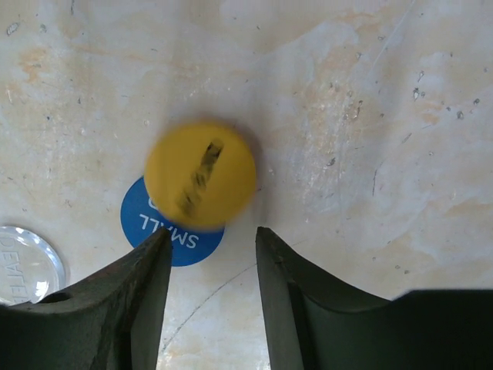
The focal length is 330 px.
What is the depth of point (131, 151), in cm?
14.8
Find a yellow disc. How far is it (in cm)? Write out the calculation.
Position in the image: (200, 167)
Edges: (162, 213), (240, 135)
Size in the image = sqrt((240 - 162)**2 + (213 - 135)**2) = 110 px
Physical size ~ 4.7 cm
Distance = focal length * physical size / size in the image = 330 * 4.7 / 110 = 14.1 cm
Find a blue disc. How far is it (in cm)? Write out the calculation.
Position in the image: (141, 217)
Edges: (123, 203), (207, 256)
Size in the image = sqrt((207 - 123)**2 + (256 - 203)**2) = 99 px
Physical size ~ 4.7 cm
Distance = focal length * physical size / size in the image = 330 * 4.7 / 99 = 15.7 cm
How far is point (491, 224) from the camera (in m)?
0.152
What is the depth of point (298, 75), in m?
0.135
